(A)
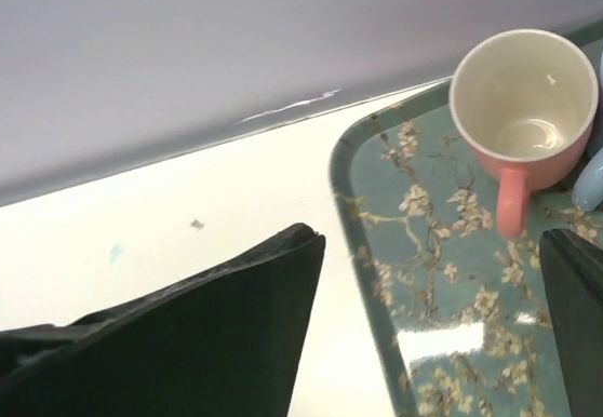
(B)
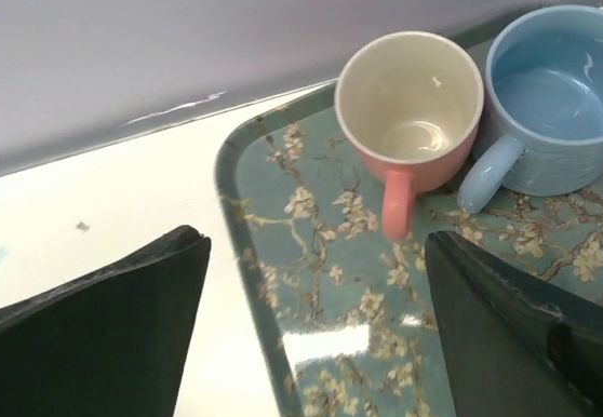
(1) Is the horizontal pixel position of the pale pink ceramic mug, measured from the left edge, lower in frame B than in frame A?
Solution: yes
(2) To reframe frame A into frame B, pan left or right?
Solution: right
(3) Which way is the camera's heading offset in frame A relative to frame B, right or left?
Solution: left
